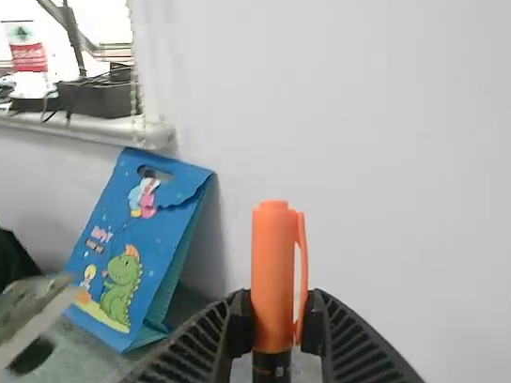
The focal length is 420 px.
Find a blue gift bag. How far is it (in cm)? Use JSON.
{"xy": [128, 258], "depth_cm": 59.1}
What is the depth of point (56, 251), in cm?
88.6
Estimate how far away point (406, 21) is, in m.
0.387
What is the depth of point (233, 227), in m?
0.605
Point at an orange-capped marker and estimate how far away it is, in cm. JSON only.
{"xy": [278, 227], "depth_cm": 11.6}
